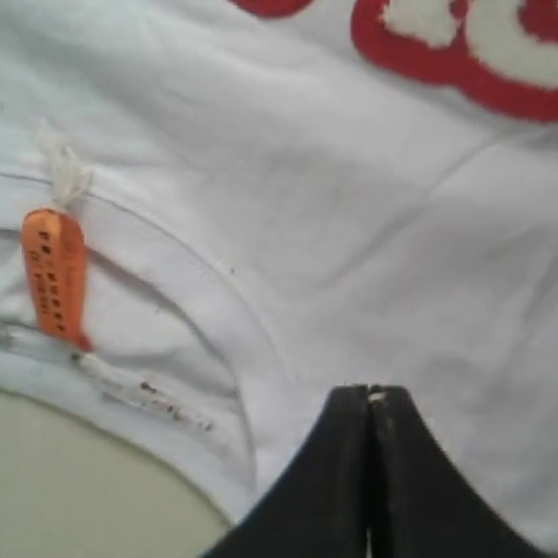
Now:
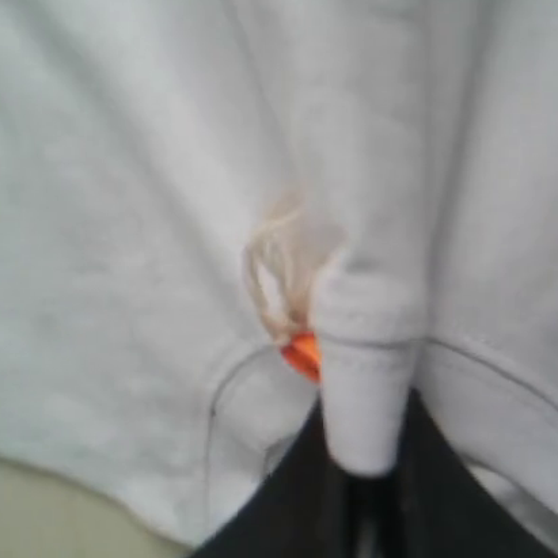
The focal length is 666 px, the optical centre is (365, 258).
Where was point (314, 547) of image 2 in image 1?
on the gripper
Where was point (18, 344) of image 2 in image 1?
out of view
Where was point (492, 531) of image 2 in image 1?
on the gripper
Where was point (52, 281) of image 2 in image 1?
out of view
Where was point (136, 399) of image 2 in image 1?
out of view
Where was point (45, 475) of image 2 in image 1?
out of view
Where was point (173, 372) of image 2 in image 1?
out of view
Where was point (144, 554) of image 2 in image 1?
out of view
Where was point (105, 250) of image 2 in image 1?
out of view
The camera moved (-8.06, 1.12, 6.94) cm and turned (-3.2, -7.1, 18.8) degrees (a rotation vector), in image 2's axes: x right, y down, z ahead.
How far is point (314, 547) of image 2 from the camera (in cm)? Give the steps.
Same point in image 1: it moves with the camera, so can't triangulate
Depth by eye ≈ 7.0 cm
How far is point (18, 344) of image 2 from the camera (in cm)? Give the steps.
Same point in image 1: out of view, so can't triangulate
Depth by eye ≈ 19.4 cm
